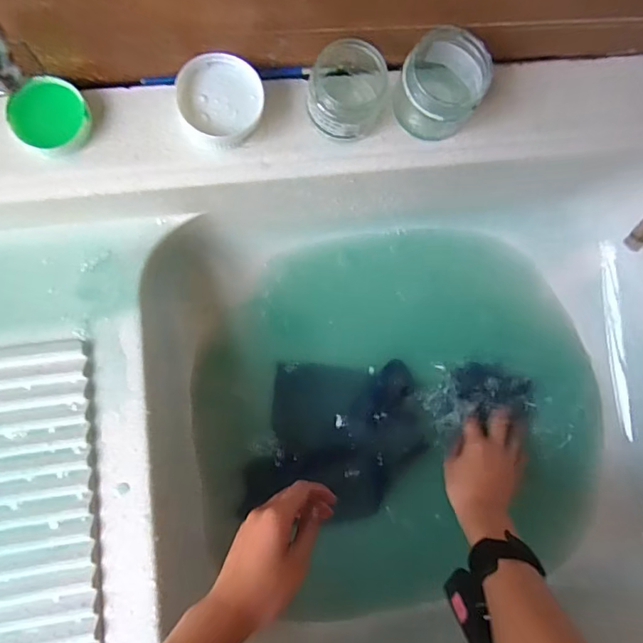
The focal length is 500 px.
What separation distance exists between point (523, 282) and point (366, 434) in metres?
0.25

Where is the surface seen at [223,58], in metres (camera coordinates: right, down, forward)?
(-0.074, -0.199, 0.374)

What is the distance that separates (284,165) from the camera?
1.323 feet

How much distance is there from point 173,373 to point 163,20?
1.003ft

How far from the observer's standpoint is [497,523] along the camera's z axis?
1.594ft

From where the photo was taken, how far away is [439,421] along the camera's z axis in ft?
1.84

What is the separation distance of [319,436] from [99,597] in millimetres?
251

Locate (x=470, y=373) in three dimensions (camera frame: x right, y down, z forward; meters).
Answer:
(0.173, 0.061, 0.575)

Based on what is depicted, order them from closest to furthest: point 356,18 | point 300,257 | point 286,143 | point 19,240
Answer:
1. point 356,18
2. point 286,143
3. point 19,240
4. point 300,257

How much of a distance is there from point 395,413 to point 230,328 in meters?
0.21

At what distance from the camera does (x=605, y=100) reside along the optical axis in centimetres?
42.6

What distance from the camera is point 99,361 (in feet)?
1.45

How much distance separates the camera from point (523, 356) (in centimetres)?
57.8

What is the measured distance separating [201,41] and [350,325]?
0.32 metres

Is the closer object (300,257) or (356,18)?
(356,18)

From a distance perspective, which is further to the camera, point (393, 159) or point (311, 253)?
point (311, 253)

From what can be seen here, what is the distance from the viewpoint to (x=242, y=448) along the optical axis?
21.39 inches

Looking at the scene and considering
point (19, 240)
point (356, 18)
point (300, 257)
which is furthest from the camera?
point (300, 257)

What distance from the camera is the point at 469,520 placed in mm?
487

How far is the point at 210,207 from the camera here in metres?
0.46

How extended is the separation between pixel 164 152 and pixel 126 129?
35mm

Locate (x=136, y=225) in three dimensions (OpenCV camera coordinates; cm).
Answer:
(-17.2, -9.0, 46.0)

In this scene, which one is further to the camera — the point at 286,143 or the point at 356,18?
the point at 286,143
